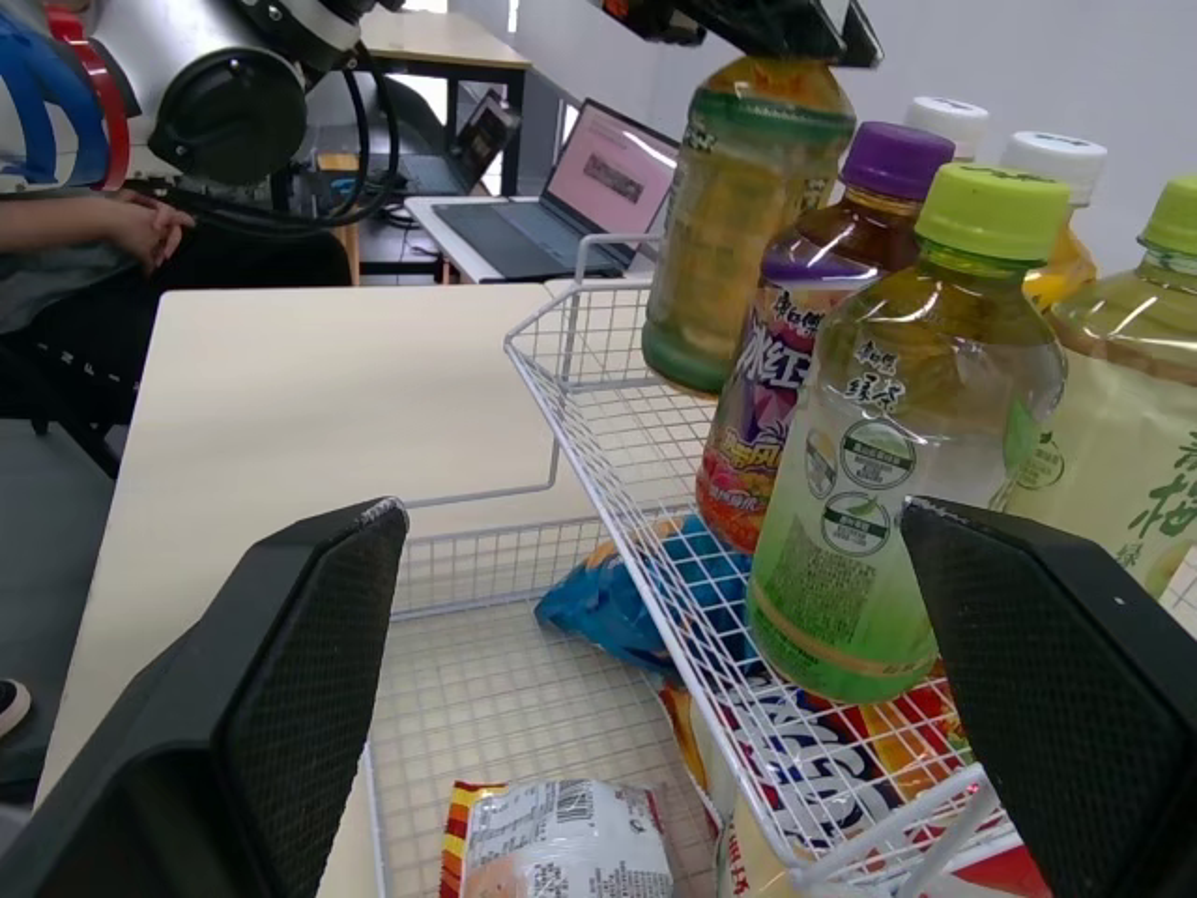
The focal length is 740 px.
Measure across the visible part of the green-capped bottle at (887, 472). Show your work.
Physical span ~ 16.7 cm
Edge pixels: (790, 676), (1030, 175)
Span in pixels = sqrt((1030 - 790)**2 + (676 - 175)**2) = 556 px
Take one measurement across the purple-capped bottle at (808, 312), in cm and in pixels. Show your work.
Physical span ~ 16.6 cm
Edge pixels: (699, 509), (910, 129)
Span in pixels = sqrt((910 - 699)**2 + (509 - 129)**2) = 435 px
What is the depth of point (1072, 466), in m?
0.23
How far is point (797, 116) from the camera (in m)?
0.27
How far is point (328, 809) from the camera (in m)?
0.07
